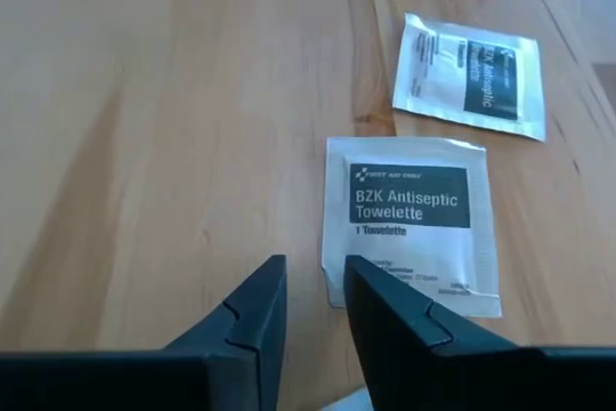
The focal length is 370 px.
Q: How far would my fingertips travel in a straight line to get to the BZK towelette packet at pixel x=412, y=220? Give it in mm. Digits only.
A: 32
